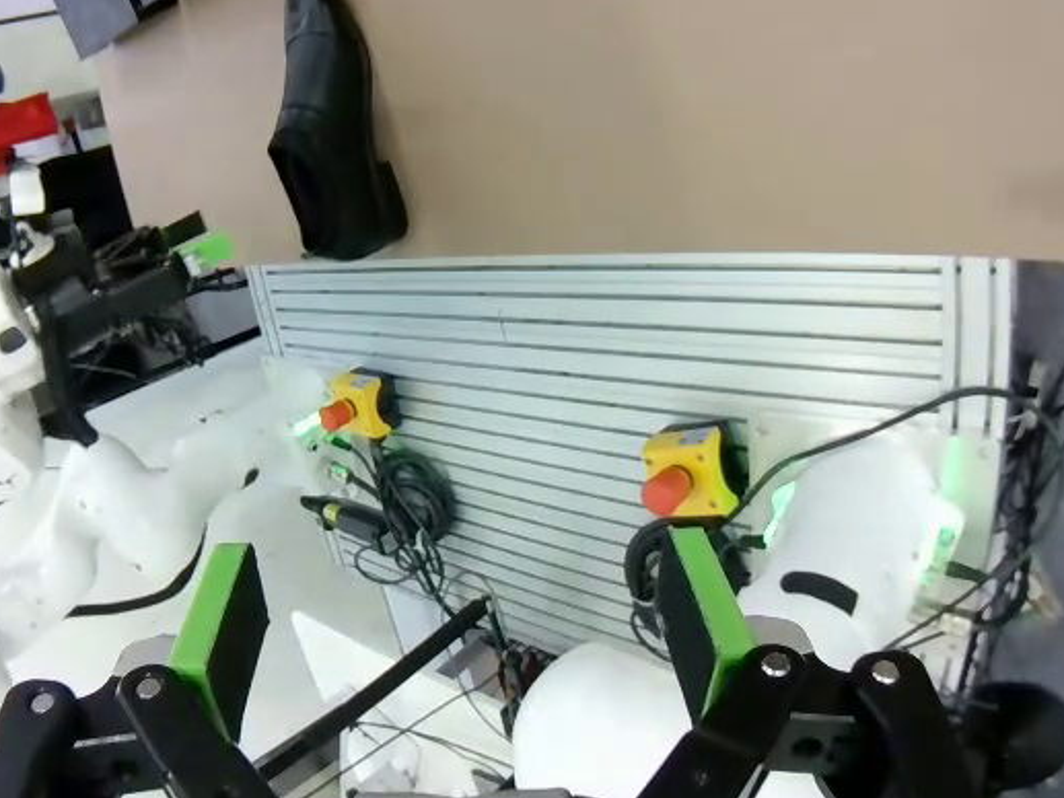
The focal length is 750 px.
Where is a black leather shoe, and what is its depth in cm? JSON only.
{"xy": [346, 196], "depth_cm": 64.3}
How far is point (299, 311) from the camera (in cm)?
112.8
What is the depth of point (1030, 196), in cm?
33.2
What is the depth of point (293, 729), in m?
1.270
